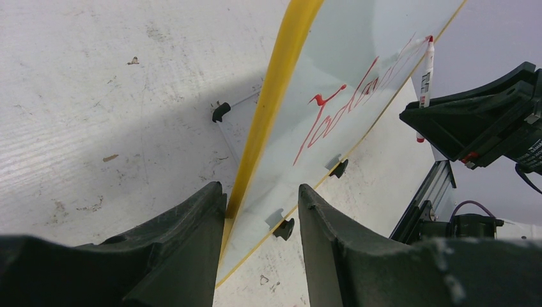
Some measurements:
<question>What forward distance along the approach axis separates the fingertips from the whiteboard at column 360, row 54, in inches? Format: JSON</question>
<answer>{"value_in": 1.5}</answer>
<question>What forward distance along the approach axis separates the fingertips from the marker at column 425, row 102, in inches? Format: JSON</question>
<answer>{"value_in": 6.7}</answer>
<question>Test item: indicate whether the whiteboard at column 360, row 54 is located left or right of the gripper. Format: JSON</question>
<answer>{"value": "right"}</answer>
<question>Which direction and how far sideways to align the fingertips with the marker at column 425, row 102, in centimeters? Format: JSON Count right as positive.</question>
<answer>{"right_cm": 18.4}</answer>
